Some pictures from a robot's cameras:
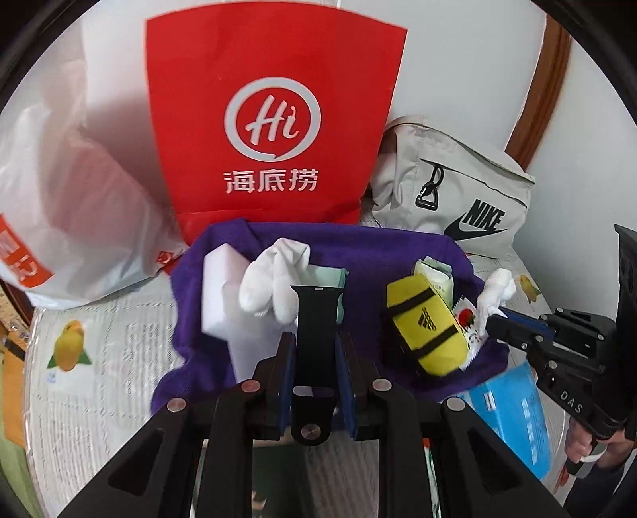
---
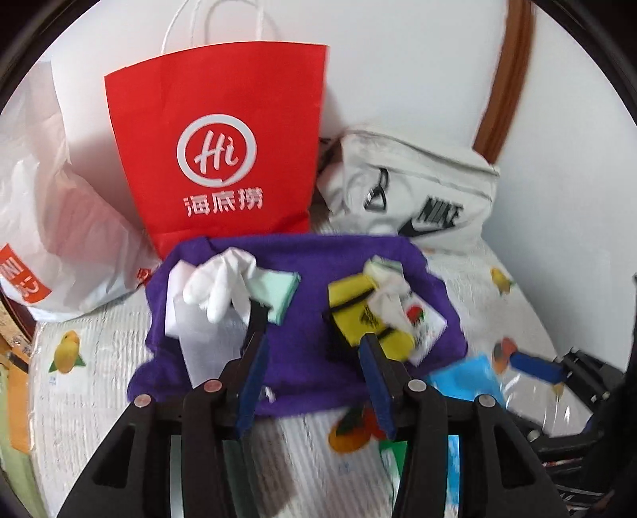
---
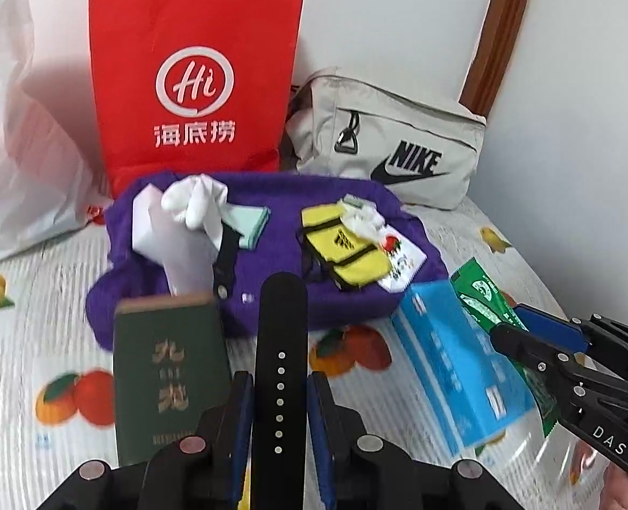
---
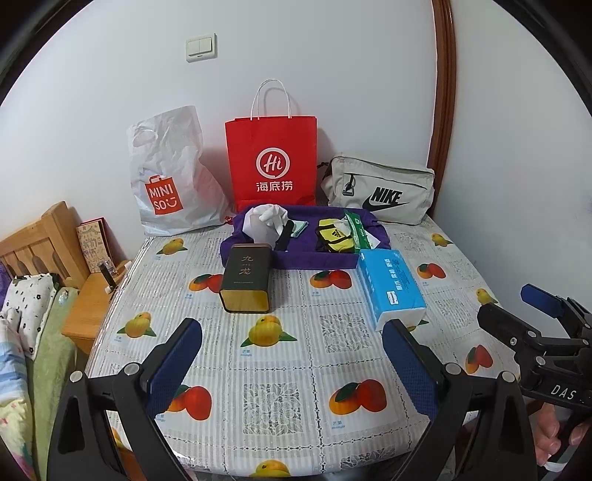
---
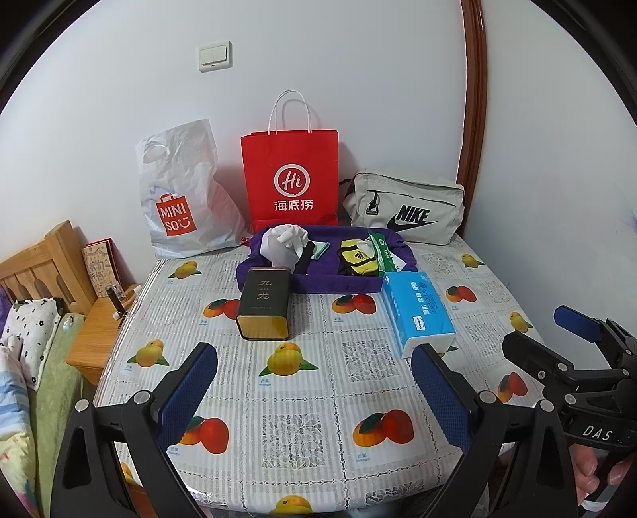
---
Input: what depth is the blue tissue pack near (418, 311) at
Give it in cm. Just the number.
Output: 36.1
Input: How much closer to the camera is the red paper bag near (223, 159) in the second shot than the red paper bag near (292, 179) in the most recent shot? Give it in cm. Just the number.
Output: 32.8
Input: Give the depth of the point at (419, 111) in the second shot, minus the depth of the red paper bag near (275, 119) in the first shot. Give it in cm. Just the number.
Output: 19.2
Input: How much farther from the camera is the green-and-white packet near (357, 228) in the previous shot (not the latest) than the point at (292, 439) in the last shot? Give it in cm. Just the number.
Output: 24.7
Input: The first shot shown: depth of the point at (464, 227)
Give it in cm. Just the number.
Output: 30.8
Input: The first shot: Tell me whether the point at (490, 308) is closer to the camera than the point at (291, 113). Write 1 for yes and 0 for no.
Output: 1
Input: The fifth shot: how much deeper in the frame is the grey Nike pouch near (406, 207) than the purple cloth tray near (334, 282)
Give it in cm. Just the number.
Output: 12.8
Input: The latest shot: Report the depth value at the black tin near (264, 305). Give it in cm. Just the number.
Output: 36.6
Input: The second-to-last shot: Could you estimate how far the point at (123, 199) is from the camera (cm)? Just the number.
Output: 63.0
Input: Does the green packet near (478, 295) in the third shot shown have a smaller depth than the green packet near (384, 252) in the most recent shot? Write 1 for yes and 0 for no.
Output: 1
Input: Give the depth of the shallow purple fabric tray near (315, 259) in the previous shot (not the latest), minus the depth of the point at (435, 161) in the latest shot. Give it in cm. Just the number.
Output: -23.1
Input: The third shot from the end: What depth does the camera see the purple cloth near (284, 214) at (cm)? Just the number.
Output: 41.5
